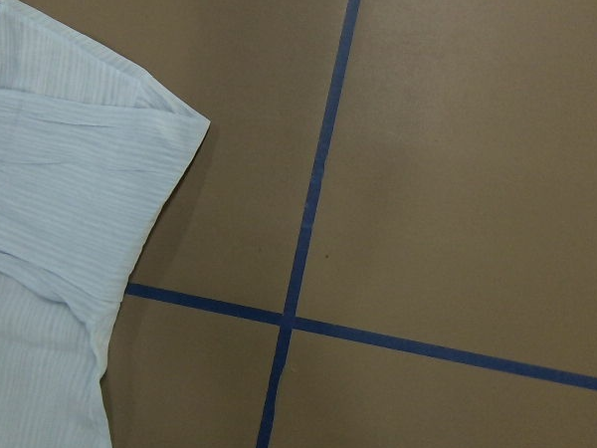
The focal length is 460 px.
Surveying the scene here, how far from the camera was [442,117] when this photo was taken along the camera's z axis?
0.380 meters

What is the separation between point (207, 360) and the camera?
0.370 metres

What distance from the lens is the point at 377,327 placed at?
0.370 m

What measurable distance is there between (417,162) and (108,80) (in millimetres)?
267

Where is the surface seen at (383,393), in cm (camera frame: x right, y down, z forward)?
(6.7, 13.4, 36.7)

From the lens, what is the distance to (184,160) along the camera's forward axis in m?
0.371

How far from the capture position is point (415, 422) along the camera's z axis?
0.365m

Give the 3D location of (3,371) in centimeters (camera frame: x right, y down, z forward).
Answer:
(-23.9, 12.0, 36.9)

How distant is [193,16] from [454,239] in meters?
0.287

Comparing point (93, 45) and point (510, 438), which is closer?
point (510, 438)

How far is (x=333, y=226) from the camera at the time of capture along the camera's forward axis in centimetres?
37.6

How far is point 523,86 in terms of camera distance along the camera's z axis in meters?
0.381

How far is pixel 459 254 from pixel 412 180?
2.76 inches

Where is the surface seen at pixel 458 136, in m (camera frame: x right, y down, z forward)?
(0.131, -0.072, 0.379)

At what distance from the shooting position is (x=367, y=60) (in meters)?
0.385

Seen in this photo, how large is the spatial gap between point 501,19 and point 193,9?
260 millimetres

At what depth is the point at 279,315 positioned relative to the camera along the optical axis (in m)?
0.372

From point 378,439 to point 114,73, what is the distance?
369 millimetres

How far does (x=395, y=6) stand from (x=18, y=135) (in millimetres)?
335
